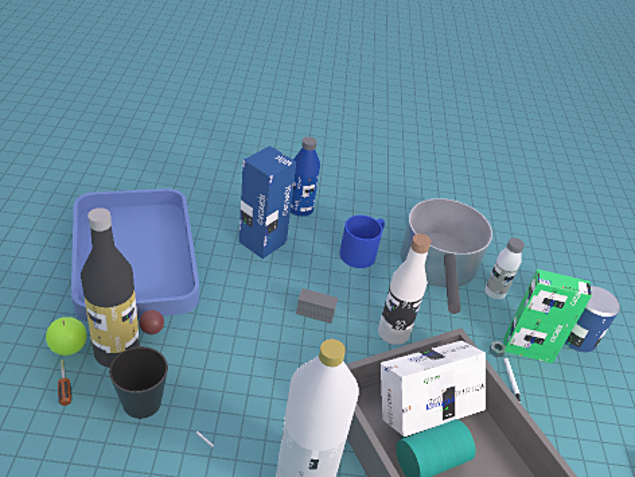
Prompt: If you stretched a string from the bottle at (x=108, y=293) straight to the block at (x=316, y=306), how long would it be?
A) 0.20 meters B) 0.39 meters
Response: B

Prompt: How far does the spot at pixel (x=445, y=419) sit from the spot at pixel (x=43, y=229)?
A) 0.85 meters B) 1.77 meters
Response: A

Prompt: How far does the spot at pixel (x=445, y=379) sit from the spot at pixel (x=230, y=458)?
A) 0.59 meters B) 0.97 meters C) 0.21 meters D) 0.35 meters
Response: D

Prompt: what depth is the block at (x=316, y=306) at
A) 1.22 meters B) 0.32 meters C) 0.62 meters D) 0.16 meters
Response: A

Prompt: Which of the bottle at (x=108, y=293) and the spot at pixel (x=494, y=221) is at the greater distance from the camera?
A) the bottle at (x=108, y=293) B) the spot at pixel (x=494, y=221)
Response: B

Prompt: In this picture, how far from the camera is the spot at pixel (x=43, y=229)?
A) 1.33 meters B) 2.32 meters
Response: A

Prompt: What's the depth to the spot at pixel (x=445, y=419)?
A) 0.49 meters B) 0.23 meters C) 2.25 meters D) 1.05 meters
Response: D

